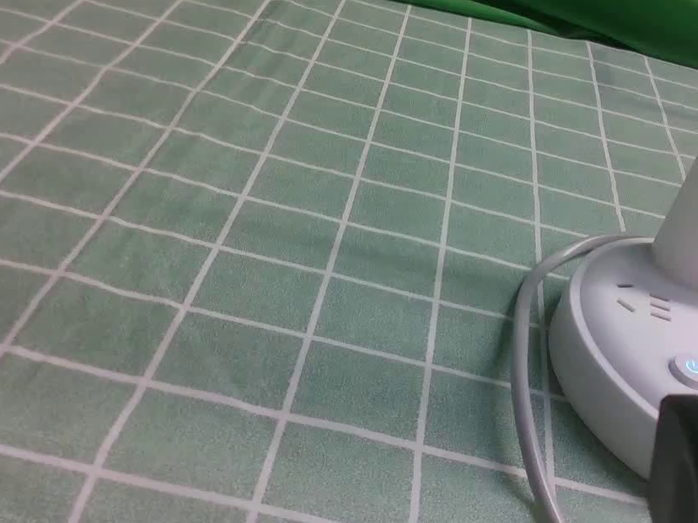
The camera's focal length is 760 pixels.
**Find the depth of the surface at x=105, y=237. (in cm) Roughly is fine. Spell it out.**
Thirty-three centimetres

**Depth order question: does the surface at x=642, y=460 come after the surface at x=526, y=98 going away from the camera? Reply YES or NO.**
NO

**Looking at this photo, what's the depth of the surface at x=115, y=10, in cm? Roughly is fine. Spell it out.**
Fifty-one centimetres

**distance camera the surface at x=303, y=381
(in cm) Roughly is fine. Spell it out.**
Twenty-nine centimetres

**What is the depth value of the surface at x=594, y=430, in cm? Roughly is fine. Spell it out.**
Twenty-nine centimetres

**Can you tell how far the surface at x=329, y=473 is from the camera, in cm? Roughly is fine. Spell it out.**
Twenty-six centimetres

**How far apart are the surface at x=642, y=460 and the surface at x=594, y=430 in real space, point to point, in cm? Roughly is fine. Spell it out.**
Two centimetres

